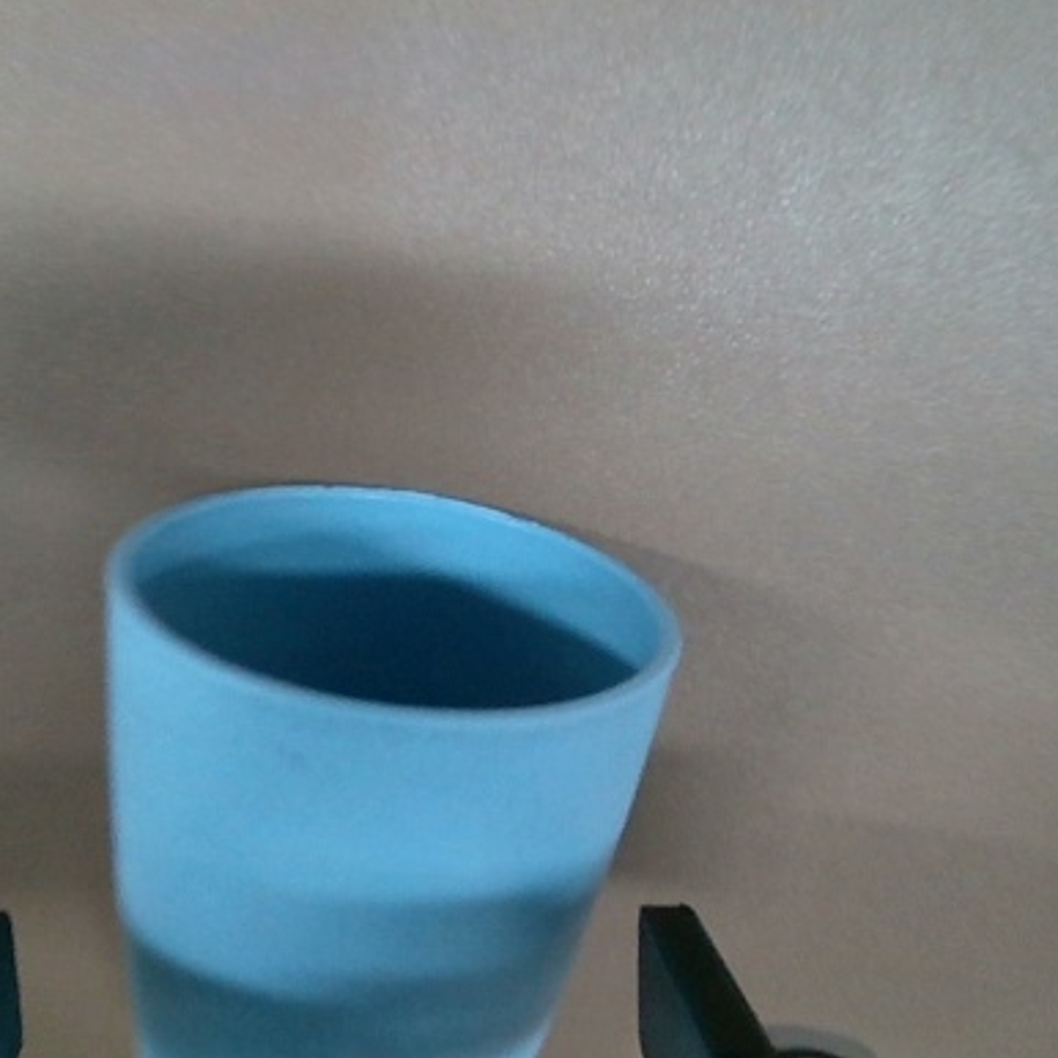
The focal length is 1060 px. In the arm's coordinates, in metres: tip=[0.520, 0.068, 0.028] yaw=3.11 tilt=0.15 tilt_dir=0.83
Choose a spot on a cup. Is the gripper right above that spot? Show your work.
Cup: at (404, 938)
Where the gripper would land: (331, 944)
Offset right in the picture ≈ 0.014 m
Offset up in the picture ≈ 0.021 m
Picture right, in the arm's axes = (cos(yaw), sin(yaw)) = (cos(3.11), sin(3.11)) = (-1.000, 0.032)
Picture up, in the arm's axes = (-sin(yaw), cos(yaw)) = (-0.032, -1.000)
Move = offset right × picture right + offset up × picture up = 0.014 × (-1.000, 0.032) + 0.021 × (-0.032, -1.000) = (-0.015, -0.021) m
Target = tip + move = (0.520, 0.068) + (-0.015, -0.021) = (0.505, 0.047) m
Length of the move = √((-0.015)² + (-0.021)²) = 0.026 m
Lined up (within 0.02 m)? 0.026 ≥ 0.02, so no
